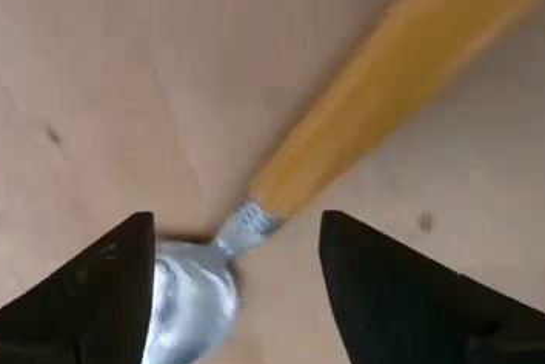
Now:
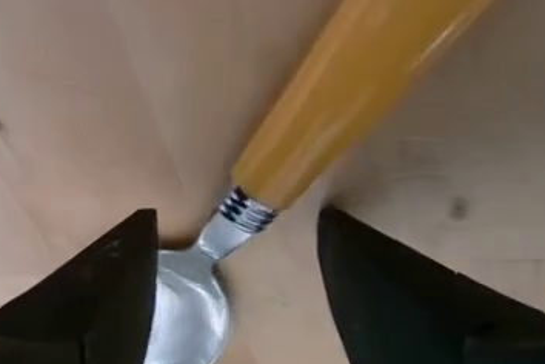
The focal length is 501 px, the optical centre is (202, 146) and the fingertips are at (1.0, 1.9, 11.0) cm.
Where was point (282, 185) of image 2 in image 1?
[290, 196]
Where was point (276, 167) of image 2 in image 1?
[284, 180]
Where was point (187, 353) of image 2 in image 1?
[200, 333]
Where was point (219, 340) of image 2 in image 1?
[228, 324]
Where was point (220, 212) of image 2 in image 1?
[235, 215]
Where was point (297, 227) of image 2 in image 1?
[299, 233]
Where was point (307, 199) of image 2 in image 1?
[311, 209]
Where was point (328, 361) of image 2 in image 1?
[327, 349]
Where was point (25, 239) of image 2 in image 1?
[69, 229]
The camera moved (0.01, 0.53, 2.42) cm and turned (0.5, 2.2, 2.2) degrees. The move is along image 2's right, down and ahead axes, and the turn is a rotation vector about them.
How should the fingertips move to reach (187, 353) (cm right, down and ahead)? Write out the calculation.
In image 1: (200, 333)
Lens distortion: small
Without the rotation = (200, 333) rotated by (-0.5, -2.2, -2.2) degrees = (188, 338)
Shift in y = 338 - 353 = -15 px
Pixels from centre = 338 - 146 = 192 px
Depth = (focal length · move down - pixels from centre · move ahead) / shift = (501 · 0.53 - 192 · 2.42) / (-15) = (265.53 - 464.64) / (-15) = -199.11 / (-15) = 13.3 cm
Right of the camera = (x - centre x) · depth / focal length = (187 - 202) · 13.3 / 501 = -0.4 cm
Down from the camera = (y - centre y) · depth / focal length = (353 - 146) · 13.3 / 501 = 5.5 cm
From the fingertips = (right, down, depth) - fingertips = (-0.4, 5.5, 13.3) - (1.0, 1.9, 11.0) = (-1.4, 3.6, 2.3) cm
Between the fingers? no
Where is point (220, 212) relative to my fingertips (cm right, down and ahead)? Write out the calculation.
In image 1: (235, 215)
Lens distortion: small
Without the rotation = (235, 215) rotated by (-0.5, -2.2, -2.2) degrees = (218, 218)
Shift in y = 218 - 212 = 6 px, too small to triangulate
Depth ≈ 10.5 cm
Right of the camera = (x - centre x) · depth / focal length = (220 - 202) · 10.5 / 501 = 0.4 cm
Down from the camera = (y - centre y) · depth / focal length = (212 - 146) · 10.5 / 501 = 1.4 cm
From the fingertips = (right, down, depth) - fingertips = (0.4, 1.4, 10.5) - (1.0, 1.9, 11.0) = (-0.6, -0.5, -0.5) cm
Between the fingers? yes
